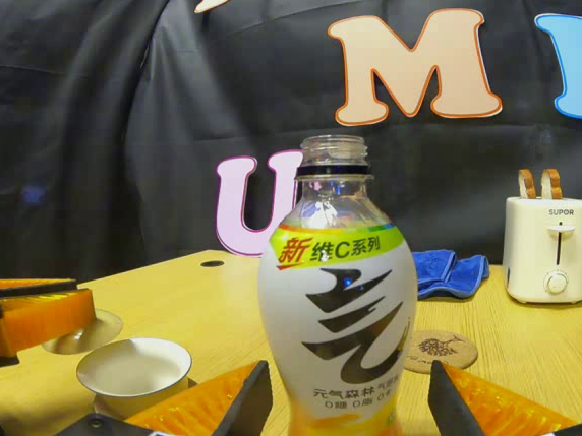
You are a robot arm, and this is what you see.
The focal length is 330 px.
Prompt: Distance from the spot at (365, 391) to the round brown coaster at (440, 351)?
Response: Roughly 8 inches.

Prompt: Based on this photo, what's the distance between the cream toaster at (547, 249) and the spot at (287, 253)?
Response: approx 13 inches

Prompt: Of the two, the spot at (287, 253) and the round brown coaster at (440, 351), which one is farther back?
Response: The round brown coaster at (440, 351) sits farther back.

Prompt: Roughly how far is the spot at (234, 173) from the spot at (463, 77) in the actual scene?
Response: approx 22 inches

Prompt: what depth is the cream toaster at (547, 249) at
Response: Depth: 11 inches.

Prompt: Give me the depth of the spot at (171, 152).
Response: 34 inches.

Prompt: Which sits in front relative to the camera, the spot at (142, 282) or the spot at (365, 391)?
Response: The spot at (365, 391) sits closer.

